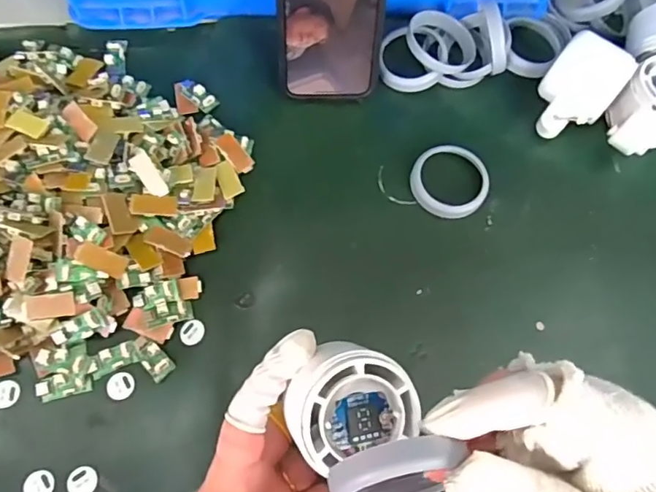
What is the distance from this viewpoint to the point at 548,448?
0.649 ft

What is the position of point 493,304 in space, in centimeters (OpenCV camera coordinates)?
(12.0, 4.2, 37.7)

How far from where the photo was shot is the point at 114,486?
0.322m

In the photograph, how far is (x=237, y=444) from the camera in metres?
0.242

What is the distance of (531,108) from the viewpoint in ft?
1.420

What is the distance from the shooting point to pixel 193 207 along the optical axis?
378 mm

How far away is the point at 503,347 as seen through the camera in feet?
1.200

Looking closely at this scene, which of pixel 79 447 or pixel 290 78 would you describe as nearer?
pixel 79 447

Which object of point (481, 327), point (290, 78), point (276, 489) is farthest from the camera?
point (290, 78)

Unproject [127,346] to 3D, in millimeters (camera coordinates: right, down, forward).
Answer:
(-133, 66, 350)

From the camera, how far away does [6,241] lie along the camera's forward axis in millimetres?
345

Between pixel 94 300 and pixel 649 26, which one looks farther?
pixel 649 26

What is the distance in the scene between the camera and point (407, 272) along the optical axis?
1.246ft

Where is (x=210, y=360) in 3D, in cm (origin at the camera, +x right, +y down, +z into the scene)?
(-7.8, 7.5, 34.9)

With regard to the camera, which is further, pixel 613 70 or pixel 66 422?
pixel 613 70

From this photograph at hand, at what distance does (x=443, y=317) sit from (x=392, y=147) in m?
0.143

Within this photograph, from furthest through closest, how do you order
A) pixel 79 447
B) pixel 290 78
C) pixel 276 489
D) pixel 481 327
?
pixel 290 78
pixel 481 327
pixel 79 447
pixel 276 489

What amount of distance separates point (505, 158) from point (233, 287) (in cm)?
24.2

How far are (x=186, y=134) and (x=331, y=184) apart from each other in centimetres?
11.6

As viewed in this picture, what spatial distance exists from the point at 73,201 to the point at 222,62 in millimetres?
171

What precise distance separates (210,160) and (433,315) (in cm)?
20.0

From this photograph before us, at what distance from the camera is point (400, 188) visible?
1.327 ft

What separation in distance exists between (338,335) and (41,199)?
22.4 centimetres
